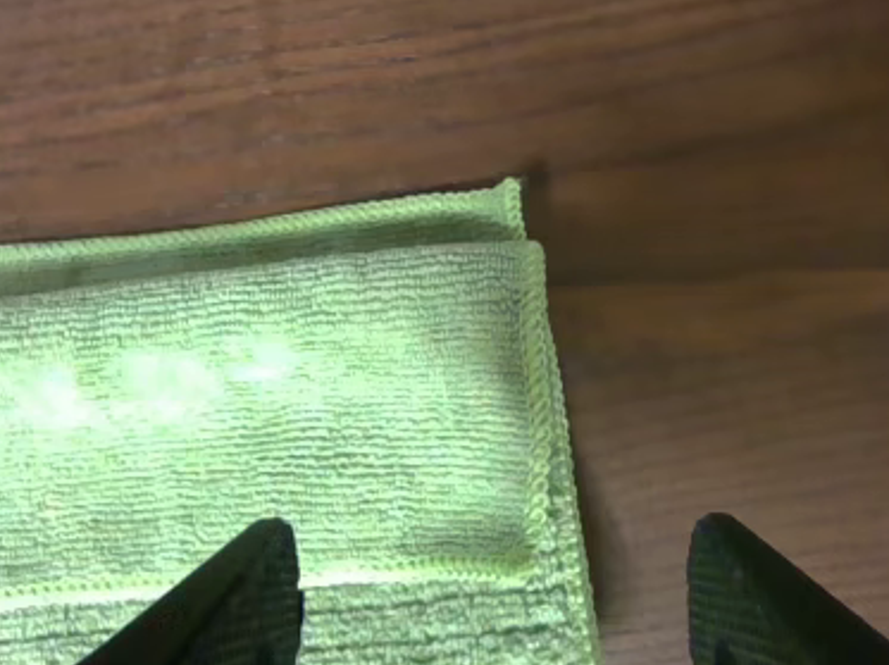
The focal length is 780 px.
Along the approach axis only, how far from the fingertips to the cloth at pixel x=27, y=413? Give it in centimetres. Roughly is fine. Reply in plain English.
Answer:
Counting only the direction the gripper points, the cloth at pixel x=27, y=413 is ahead of the jaw tips by 7 cm.
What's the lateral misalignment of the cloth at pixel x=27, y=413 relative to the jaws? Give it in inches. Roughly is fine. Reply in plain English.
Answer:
With respect to the gripper tips, the lateral displacement of the cloth at pixel x=27, y=413 is 4 in to the left.
